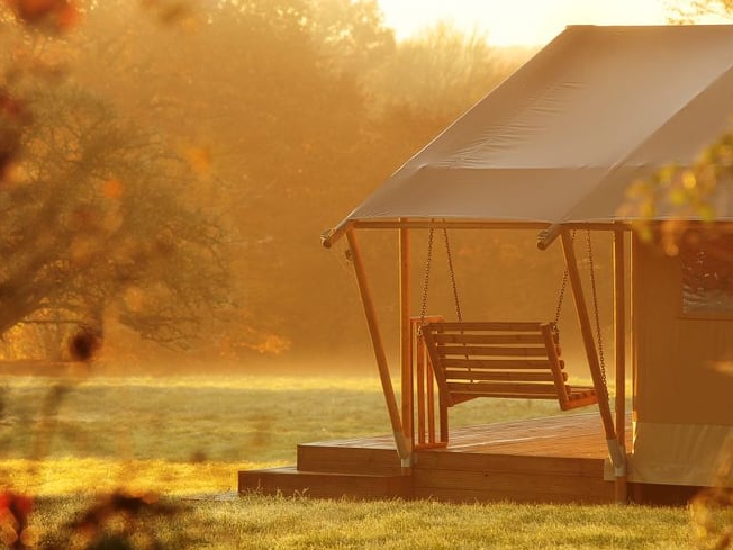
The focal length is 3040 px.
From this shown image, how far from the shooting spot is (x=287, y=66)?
72091 millimetres

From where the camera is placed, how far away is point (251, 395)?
46.1m

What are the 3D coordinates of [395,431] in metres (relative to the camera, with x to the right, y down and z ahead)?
(0.17, 0.93, 18.05)

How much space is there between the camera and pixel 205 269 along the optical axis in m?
43.9

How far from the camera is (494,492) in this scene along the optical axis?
1786cm

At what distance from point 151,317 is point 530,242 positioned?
26.6m

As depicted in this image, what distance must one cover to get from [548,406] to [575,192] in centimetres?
2482

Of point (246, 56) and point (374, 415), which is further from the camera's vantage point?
point (246, 56)

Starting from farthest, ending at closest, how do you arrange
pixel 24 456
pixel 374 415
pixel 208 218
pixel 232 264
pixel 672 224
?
1. pixel 232 264
2. pixel 208 218
3. pixel 374 415
4. pixel 24 456
5. pixel 672 224

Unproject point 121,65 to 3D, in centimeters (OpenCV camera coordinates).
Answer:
(-551, -471, 6847)

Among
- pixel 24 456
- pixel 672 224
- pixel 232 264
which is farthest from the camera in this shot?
pixel 232 264

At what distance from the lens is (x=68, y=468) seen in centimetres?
2863

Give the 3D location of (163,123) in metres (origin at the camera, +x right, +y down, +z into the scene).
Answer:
(-4.64, -3.47, 69.50)

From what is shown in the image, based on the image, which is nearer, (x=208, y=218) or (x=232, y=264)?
(x=208, y=218)

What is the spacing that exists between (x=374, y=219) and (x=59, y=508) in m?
2.72

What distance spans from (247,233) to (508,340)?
5312 cm

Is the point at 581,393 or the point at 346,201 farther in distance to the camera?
the point at 346,201

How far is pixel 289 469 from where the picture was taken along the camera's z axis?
63.4 ft

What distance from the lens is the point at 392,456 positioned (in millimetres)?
18443

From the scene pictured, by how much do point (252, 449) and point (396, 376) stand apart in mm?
29229

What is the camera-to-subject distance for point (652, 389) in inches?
659

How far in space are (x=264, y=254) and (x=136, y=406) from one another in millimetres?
27801

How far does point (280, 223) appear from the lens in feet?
233
